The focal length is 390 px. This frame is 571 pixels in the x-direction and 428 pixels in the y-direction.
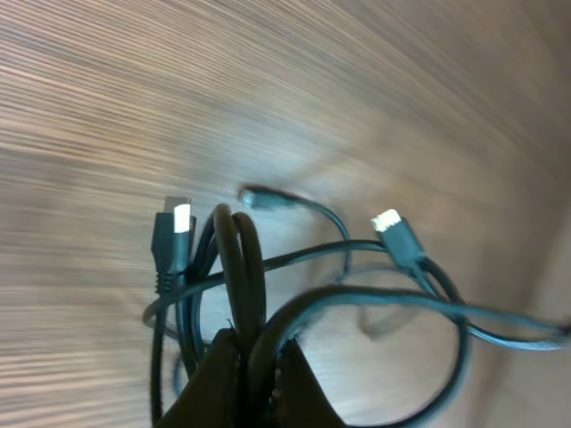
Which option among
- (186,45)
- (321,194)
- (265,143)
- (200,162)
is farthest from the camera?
(321,194)

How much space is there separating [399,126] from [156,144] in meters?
0.24

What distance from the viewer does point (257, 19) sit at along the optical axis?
258 mm

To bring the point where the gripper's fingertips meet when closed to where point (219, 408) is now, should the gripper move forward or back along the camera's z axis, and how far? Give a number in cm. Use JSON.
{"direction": "back", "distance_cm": 3.4}

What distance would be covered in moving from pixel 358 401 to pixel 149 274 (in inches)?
13.96

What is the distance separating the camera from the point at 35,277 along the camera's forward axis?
21.6 cm

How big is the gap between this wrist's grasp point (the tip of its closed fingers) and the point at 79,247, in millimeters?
178

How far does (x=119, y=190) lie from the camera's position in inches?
9.18

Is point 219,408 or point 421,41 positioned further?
point 421,41

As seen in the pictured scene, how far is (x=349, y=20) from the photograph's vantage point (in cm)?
30.7

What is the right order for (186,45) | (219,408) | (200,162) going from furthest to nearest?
(200,162)
(186,45)
(219,408)

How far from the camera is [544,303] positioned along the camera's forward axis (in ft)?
2.46

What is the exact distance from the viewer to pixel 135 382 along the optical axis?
0.918ft

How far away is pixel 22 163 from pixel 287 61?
7.35 inches

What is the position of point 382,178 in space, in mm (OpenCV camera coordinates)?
(95, -35, 390)

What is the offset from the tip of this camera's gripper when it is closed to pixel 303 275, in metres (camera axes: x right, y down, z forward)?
(0.025, 0.023, 0.266)

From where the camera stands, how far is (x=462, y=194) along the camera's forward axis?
49.7 cm

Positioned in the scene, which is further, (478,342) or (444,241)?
(478,342)

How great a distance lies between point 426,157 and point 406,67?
0.343 ft

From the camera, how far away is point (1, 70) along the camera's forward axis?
0.590 feet

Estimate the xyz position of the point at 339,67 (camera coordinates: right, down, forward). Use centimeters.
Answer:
(4.3, -11.9, 31.5)

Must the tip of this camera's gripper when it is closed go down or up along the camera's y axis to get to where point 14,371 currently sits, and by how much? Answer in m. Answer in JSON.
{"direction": "down", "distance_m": 0.063}

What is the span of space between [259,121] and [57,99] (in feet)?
0.44

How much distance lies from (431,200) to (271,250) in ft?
0.75

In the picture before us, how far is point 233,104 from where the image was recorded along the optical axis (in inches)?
10.45

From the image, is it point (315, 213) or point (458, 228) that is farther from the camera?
point (458, 228)

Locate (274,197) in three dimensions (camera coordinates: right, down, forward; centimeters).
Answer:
(-1.0, -1.3, 30.7)
